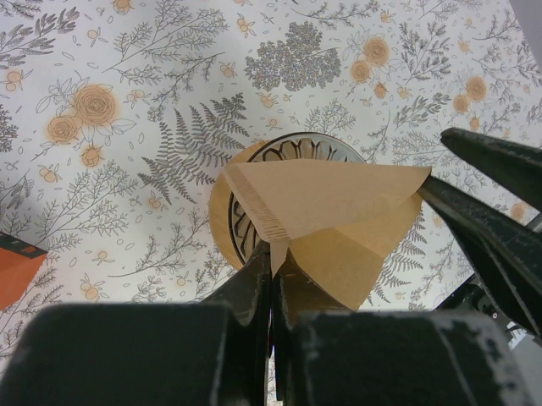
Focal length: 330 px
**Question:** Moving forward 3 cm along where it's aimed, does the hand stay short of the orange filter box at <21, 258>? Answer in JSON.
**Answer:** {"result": true}

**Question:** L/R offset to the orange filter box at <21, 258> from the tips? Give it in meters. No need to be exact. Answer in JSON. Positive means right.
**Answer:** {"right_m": -0.23}

